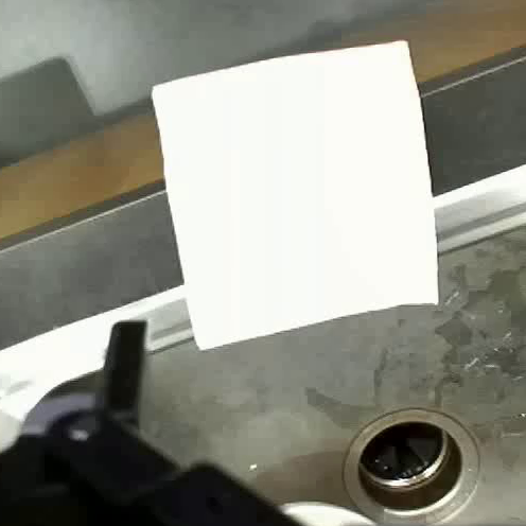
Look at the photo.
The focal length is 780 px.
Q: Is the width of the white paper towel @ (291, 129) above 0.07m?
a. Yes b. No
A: a.
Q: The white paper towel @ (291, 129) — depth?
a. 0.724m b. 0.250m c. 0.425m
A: c.
